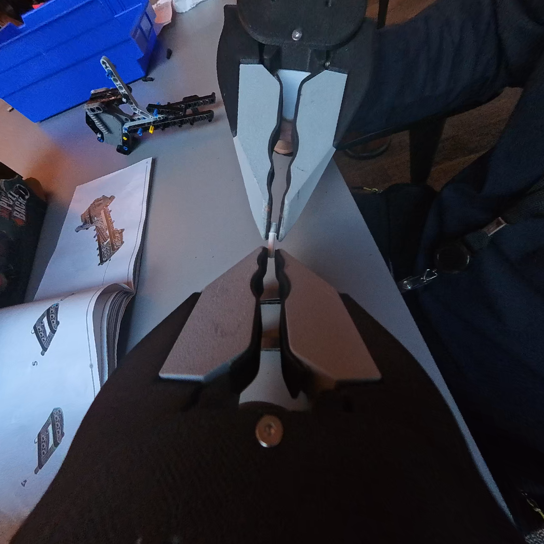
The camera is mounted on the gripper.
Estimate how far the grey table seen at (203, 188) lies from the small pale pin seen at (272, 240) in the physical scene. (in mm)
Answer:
Roughly 157 mm
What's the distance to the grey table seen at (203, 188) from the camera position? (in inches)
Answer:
Roughly 10 in
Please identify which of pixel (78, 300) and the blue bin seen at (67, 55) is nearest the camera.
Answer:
Pixel (78, 300)
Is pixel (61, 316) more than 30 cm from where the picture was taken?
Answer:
No
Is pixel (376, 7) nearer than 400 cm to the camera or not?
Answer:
Yes
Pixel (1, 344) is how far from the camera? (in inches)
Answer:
Roughly 8 in
